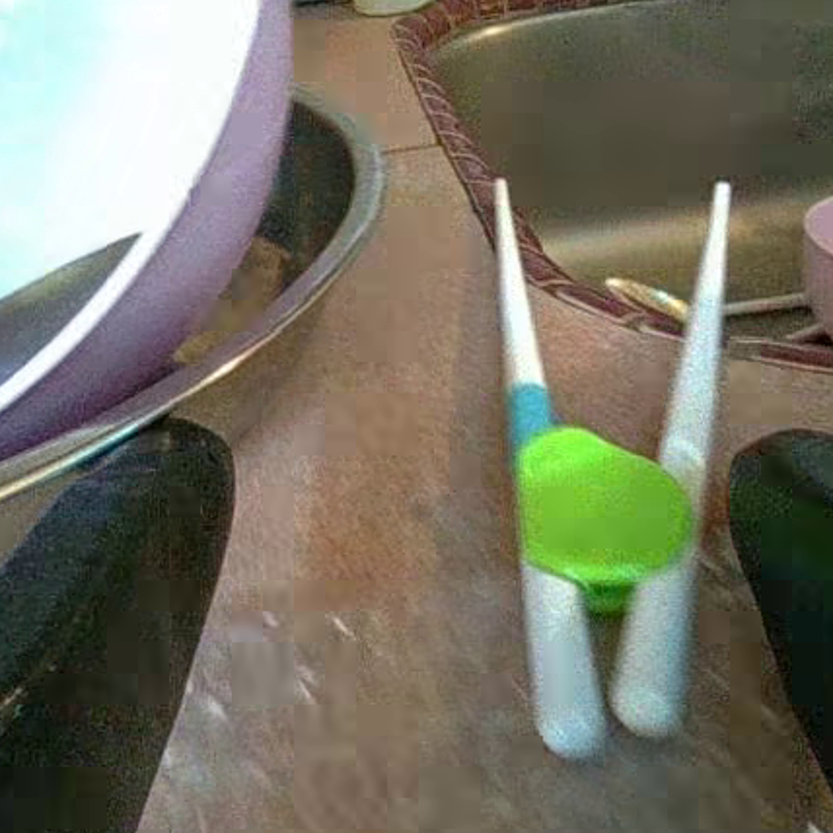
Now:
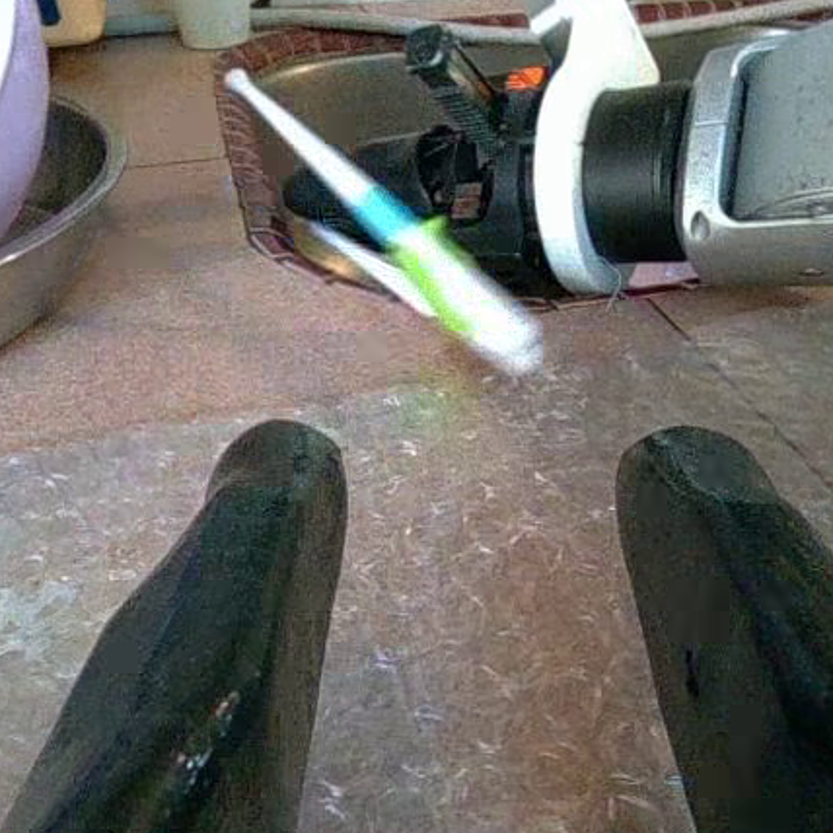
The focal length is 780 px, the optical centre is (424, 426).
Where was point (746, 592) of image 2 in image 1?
on the gripper
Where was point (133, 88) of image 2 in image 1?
[309, 64]
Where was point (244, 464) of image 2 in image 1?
on the gripper
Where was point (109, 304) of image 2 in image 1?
[337, 359]
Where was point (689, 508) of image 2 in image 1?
on the gripper
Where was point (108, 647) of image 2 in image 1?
on the gripper
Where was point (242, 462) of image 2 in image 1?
on the gripper
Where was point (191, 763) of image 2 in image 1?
on the gripper
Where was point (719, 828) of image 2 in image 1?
on the gripper
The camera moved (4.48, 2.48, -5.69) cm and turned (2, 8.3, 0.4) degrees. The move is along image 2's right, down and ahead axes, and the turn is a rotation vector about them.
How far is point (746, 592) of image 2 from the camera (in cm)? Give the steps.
In image 1: it moves with the camera, so can't triangulate
Depth by eye: about 6.8 cm
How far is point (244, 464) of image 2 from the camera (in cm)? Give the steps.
In image 1: it moves with the camera, so can't triangulate
Depth by eye: about 9.4 cm
